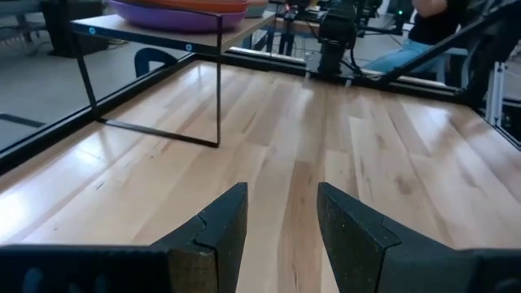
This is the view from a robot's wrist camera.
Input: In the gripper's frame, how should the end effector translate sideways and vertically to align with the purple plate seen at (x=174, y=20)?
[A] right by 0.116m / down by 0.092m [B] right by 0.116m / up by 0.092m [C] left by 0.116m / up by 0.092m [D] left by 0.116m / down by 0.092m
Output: [C] left by 0.116m / up by 0.092m
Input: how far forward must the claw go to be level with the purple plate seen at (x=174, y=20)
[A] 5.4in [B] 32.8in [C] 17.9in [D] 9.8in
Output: [D] 9.8in
